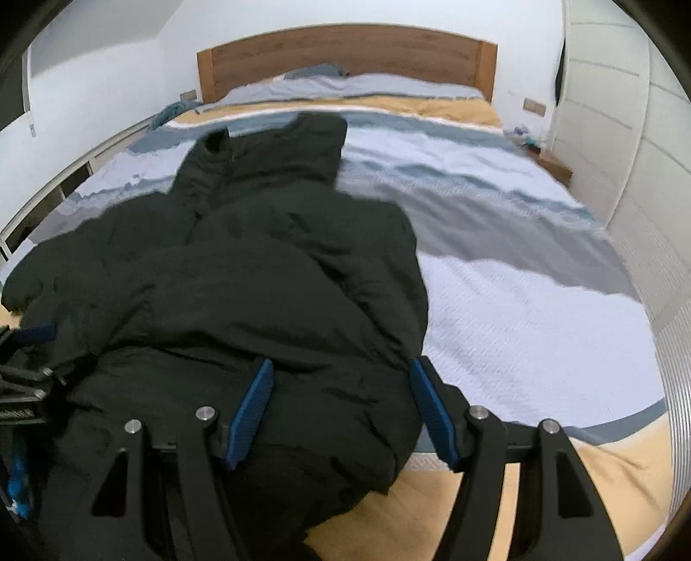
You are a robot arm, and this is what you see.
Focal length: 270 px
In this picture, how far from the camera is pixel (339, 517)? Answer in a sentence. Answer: Pixel (339, 517) appears at a camera distance of 11.6 centimeters.
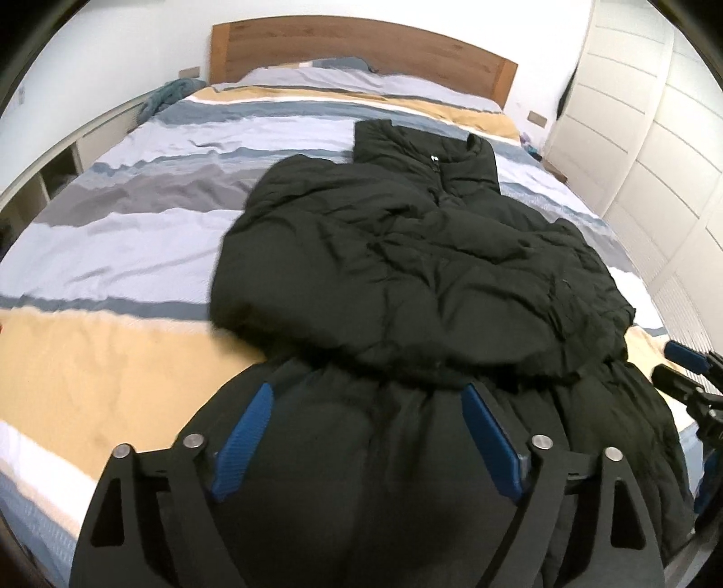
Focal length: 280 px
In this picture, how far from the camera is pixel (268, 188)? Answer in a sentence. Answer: Pixel (268, 188) appears at a camera distance of 25.5 centimeters.
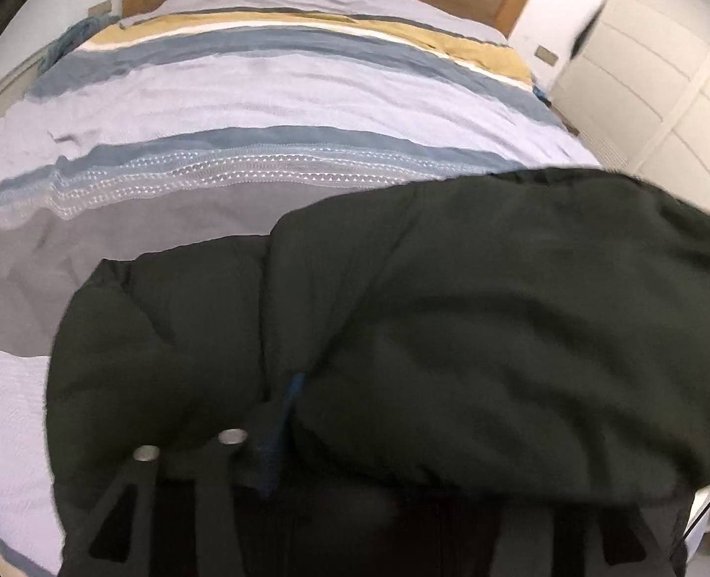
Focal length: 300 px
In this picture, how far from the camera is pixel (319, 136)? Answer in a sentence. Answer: Pixel (319, 136) appears at a camera distance of 31.1 centimeters.
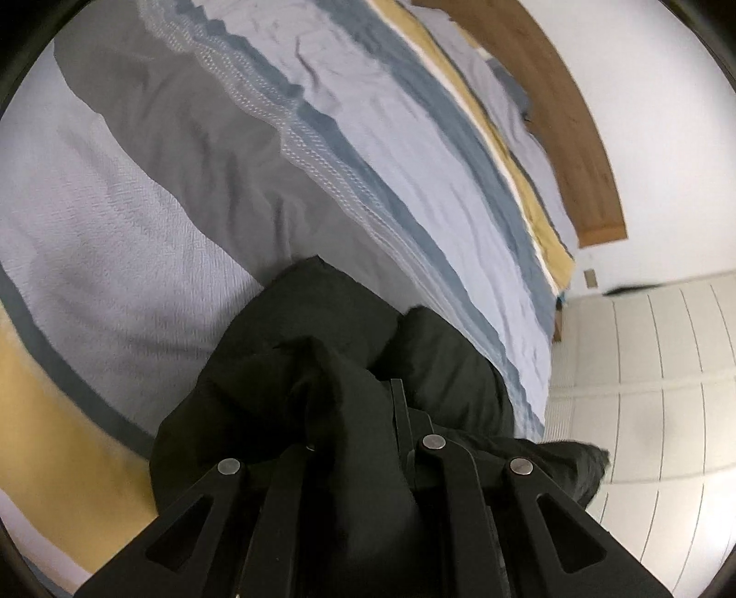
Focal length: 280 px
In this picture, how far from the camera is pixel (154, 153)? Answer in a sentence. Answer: Pixel (154, 153) appears at a camera distance of 17.8 centimeters.
